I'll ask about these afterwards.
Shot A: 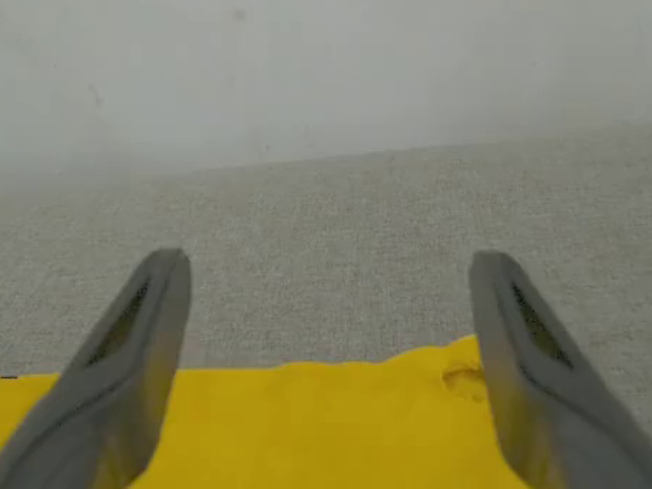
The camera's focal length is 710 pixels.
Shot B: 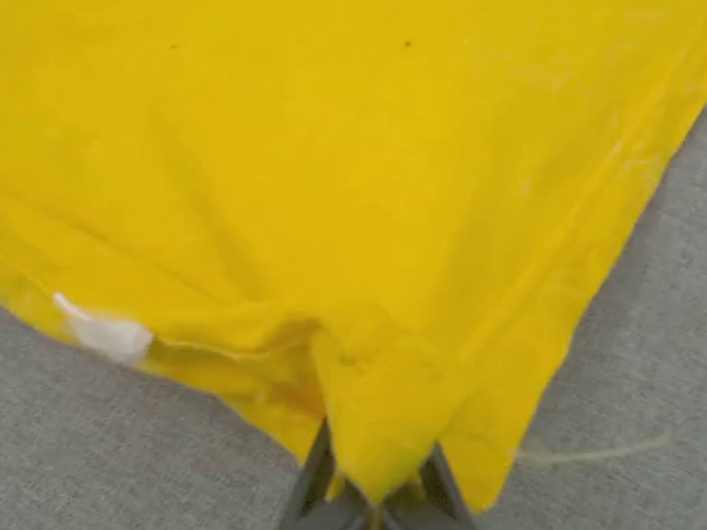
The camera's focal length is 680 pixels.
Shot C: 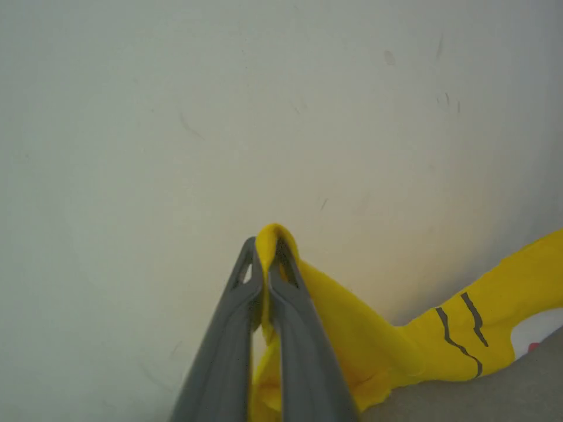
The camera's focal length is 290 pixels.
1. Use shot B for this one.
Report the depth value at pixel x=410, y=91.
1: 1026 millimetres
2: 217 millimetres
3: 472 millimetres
2
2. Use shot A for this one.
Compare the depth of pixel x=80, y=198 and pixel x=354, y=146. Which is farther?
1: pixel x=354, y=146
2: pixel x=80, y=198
1
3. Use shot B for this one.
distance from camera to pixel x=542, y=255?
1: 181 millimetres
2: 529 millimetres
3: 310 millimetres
1
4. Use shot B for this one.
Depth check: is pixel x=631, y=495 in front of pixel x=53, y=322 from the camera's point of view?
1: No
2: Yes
2
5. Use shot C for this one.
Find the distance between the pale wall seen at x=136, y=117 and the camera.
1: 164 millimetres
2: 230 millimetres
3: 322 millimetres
2
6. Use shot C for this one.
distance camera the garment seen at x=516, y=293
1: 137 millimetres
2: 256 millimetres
2
